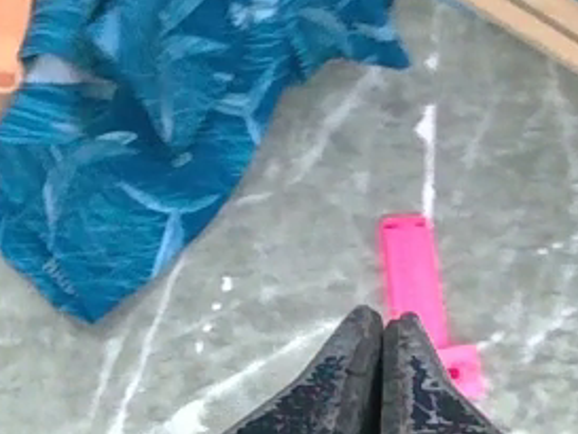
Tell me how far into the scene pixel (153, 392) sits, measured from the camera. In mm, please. 401
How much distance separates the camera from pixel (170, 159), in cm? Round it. 42
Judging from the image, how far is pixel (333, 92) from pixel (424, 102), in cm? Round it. 5
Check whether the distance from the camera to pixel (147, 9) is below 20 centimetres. No
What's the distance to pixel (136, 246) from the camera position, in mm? 400
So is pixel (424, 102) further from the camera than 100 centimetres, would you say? No
